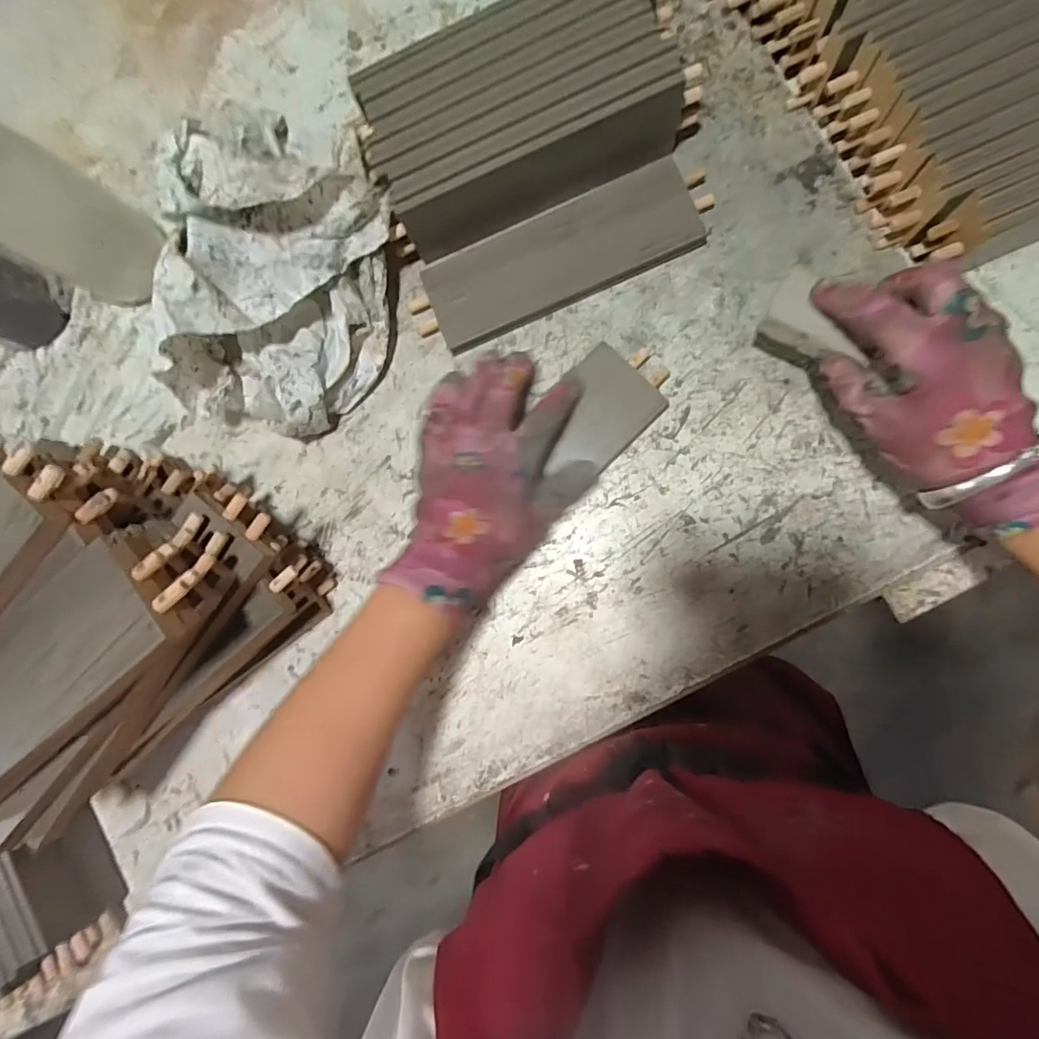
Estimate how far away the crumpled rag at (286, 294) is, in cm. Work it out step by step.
Edge pixels: (281, 116), (281, 434)
Actual size ≈ 22.2 cm
Size in pixels = 434 - 116 = 318 px
Focal length ≈ 530 px
Distance from the camera = focal length * actual size / size in pixels = 530 * 22.2 / 318 = 37.0 cm
